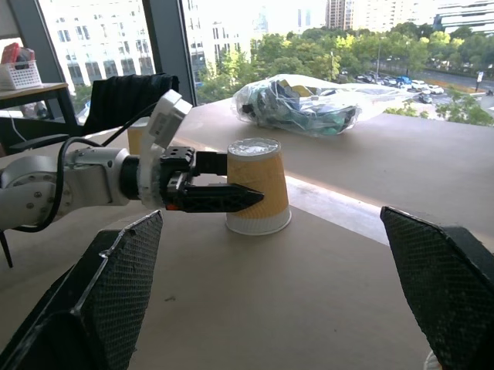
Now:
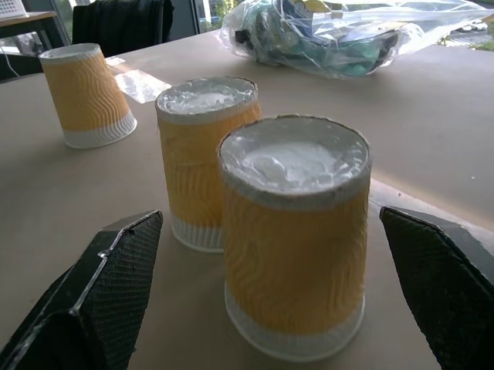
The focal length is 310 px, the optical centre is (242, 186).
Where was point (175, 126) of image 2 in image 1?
[244, 162]
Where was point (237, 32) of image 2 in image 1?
[243, 106]
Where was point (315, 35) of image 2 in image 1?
[301, 109]
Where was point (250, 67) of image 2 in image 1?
[252, 129]
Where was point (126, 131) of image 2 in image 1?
hidden
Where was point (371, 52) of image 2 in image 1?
[339, 119]
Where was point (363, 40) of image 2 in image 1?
[332, 112]
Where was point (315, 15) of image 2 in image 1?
[301, 98]
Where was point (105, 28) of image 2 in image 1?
[121, 98]
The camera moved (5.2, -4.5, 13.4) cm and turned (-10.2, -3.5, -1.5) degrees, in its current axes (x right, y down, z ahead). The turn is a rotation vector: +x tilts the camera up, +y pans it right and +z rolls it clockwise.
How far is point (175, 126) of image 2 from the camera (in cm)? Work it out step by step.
Match in image 1: (244, 162)
Lens distortion: small
Corrected for the turn = (244, 162) rotated by (10.2, 3.5, 1.5) degrees = (265, 105)
Disparity in x = 265 - 175 = 90 px
Pixels from centre = 265 - 242 = 23 px
Depth = (focal length * move right - pixels from centre * move ahead) / disparity = (310 * 5.2 - 23 * 13.4) / 90 = (1612 - 308.2) / 90 = 1303.8 / 90 = 14.5 cm
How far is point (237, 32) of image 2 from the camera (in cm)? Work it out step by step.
Match in image 1: (243, 106)
Lens distortion: small
Corrected for the turn = (243, 106) rotated by (10.2, 3.5, 1.5) degrees = (266, 44)
Disparity in x = 266 - 237 = 29 px
Pixels from centre = 266 - 242 = 24 px
Depth = (focal length * move right - pixels from centre * move ahead) / disparity = (310 * 5.2 - 24 * 13.4) / 29 = (1612 - 321.6) / 29 = 1290.4 / 29 = 44.5 cm
